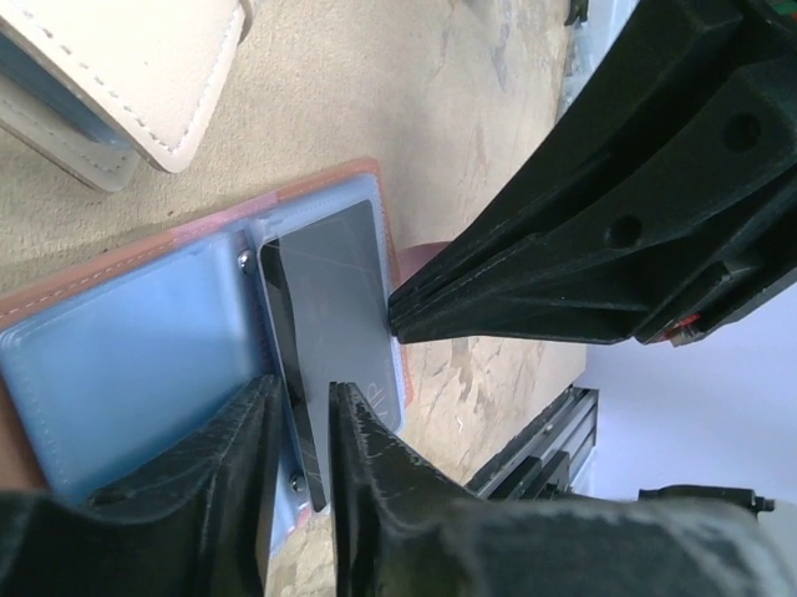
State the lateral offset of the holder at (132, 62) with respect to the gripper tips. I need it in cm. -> 2.4 left
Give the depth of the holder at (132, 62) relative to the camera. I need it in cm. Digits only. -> 8.5
